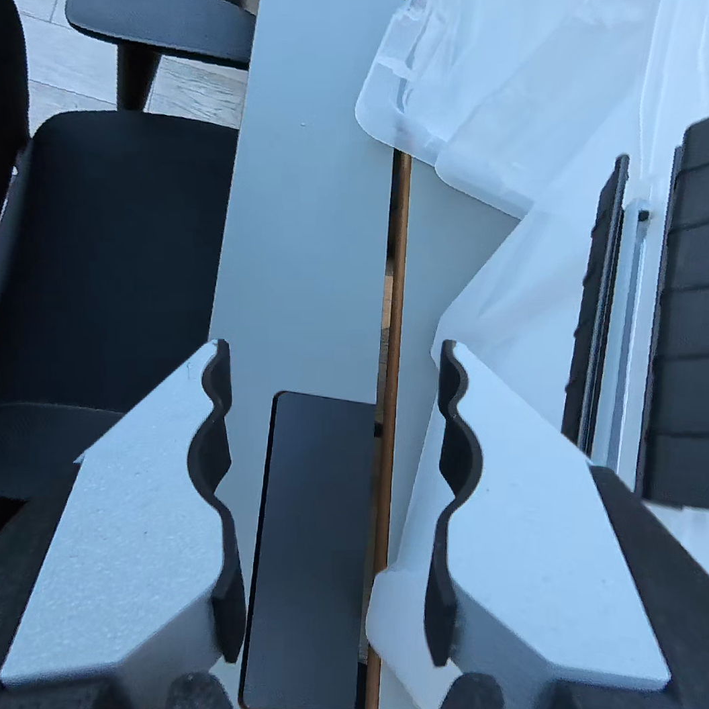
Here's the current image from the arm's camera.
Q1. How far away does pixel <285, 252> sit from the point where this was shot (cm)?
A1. 51.5 centimetres

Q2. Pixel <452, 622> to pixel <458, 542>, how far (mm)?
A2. 11 millimetres

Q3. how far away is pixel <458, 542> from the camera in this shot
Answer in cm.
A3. 7.6 centimetres

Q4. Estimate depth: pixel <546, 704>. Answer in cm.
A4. 6.2 centimetres

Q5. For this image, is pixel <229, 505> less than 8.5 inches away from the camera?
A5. Nope

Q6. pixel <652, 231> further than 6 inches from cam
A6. Yep

